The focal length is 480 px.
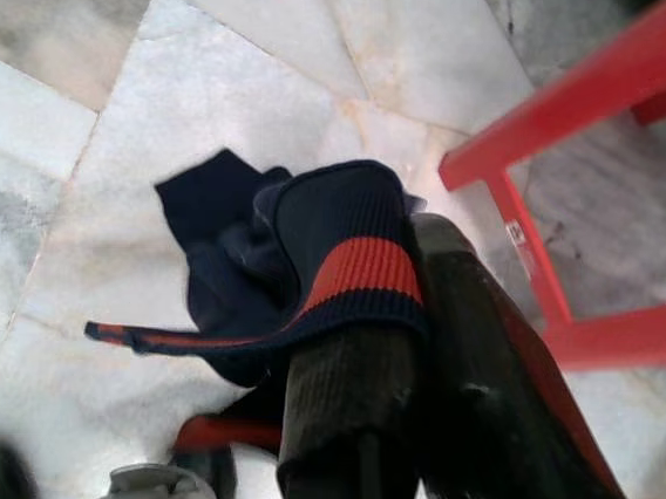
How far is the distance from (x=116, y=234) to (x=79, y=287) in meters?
0.084

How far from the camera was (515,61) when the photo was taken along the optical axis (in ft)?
2.527

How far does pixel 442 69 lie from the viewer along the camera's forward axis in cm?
74.7

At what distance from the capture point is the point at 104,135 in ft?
2.170

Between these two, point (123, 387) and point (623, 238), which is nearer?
point (123, 387)

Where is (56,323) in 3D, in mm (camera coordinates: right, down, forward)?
(-362, 98, 611)

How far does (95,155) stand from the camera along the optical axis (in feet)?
2.148

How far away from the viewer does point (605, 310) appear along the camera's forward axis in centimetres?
71.3

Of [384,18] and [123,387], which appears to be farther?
[384,18]

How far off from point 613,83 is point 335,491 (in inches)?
18.09

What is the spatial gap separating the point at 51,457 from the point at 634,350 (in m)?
0.686

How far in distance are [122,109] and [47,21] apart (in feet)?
0.593

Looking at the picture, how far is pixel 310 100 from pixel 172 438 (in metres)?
0.510

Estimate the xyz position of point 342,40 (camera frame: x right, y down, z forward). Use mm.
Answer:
(15, -326, 733)

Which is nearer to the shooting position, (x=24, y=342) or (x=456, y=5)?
(x=24, y=342)

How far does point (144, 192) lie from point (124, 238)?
2.72 inches

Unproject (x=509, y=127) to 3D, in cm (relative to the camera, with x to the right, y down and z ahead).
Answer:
(20.5, -14.2, 55.5)

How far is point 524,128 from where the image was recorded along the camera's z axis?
53.4 cm

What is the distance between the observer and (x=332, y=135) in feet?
2.312

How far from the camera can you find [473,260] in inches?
2.83

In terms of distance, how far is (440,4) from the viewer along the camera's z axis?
76.7cm
